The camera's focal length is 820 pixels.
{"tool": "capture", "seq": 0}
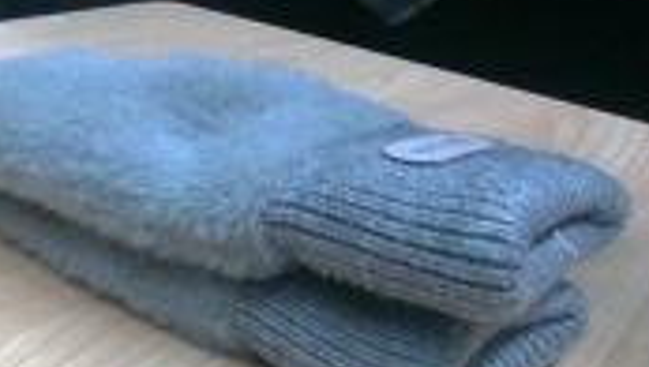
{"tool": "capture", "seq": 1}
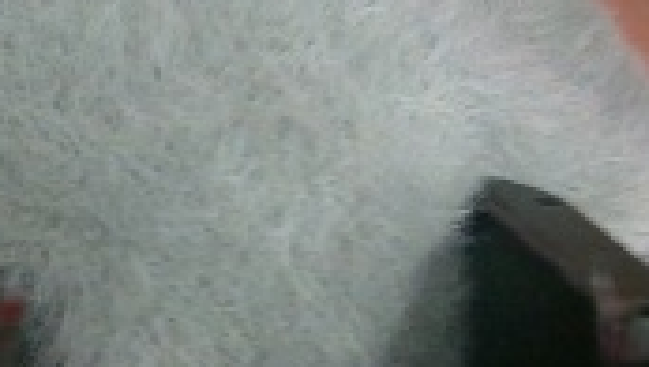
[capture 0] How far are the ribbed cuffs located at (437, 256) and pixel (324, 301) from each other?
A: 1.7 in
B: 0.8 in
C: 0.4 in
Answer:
A: 1.7 in
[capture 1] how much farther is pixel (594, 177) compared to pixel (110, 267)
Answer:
0.9 in
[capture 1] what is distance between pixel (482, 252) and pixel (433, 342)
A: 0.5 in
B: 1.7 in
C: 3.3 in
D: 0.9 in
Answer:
A: 0.5 in
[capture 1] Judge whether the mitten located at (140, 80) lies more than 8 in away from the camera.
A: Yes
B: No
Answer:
B: No
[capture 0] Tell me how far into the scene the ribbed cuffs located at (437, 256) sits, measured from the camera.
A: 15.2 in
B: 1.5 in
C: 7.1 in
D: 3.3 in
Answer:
C: 7.1 in
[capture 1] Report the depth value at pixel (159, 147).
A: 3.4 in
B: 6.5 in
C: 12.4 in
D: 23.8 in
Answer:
A: 3.4 in
